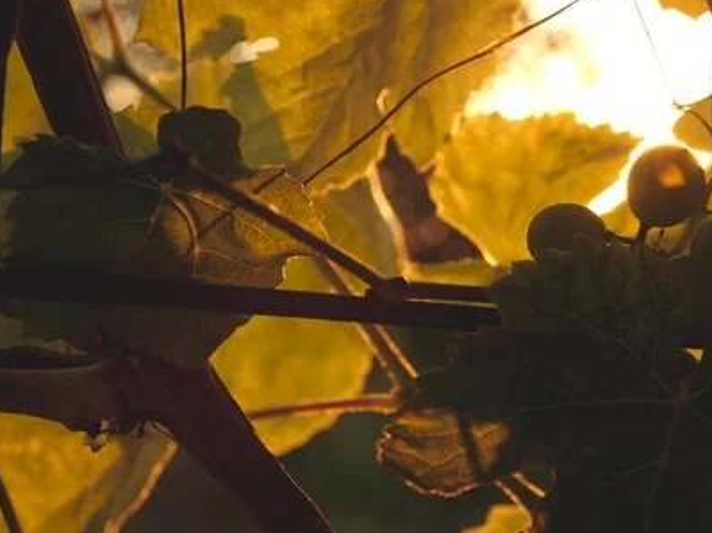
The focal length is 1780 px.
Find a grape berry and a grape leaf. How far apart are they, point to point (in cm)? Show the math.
Grape berry: at (664, 186), depth ≈ 38.5 cm
Grape leaf: at (150, 232), depth ≈ 35.8 cm
Gap across the image ≈ 10.6 cm
Depth gap = 38.5 - 35.8 = 2.7 cm
Straight-line distance = √(gap across the image² + depth gap²) = √(10.6² + 2.7²) = 10.9 cm
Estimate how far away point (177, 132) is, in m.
0.360
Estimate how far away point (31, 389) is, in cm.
32.3
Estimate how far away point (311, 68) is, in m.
0.504
